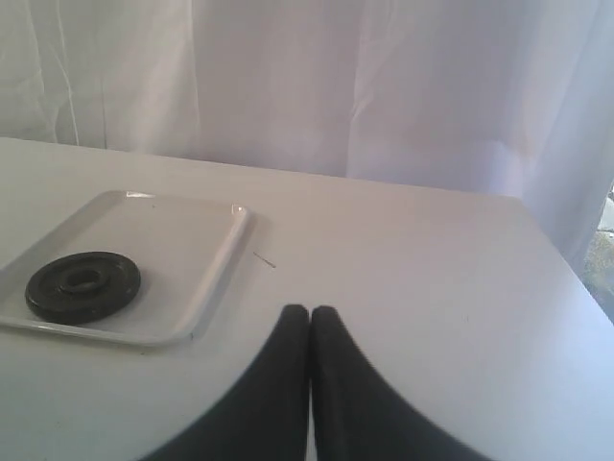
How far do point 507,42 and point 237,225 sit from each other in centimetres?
40.4

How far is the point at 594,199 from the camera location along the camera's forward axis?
65.3 cm

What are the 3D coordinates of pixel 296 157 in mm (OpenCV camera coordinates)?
(-13, -77, 701)

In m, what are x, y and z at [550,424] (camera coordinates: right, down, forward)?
(0.167, 0.148, 0.326)

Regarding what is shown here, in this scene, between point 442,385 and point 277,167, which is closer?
point 442,385

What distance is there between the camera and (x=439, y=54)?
61.5 cm

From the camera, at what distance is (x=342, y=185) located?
26.55 inches

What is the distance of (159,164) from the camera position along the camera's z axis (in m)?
0.687

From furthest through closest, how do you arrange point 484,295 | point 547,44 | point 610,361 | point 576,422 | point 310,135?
point 310,135
point 547,44
point 484,295
point 610,361
point 576,422

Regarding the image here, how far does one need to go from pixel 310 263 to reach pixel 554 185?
0.389m

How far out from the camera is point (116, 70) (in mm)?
691

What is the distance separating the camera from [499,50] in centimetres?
60.1

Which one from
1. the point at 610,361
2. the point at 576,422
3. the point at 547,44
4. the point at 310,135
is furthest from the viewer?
the point at 310,135

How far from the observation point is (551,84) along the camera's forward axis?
60.5cm

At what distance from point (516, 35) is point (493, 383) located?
434 millimetres

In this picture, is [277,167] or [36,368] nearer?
[36,368]

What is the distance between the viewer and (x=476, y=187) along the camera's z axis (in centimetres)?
68.0

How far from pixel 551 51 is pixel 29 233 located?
635 mm

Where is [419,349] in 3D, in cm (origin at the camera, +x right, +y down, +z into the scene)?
(9.1, 11.3, 38.2)

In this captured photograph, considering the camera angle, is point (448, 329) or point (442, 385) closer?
point (442, 385)

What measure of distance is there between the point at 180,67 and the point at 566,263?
0.553 meters

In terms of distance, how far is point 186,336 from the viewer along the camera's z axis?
372mm

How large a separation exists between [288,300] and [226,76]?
1.230ft
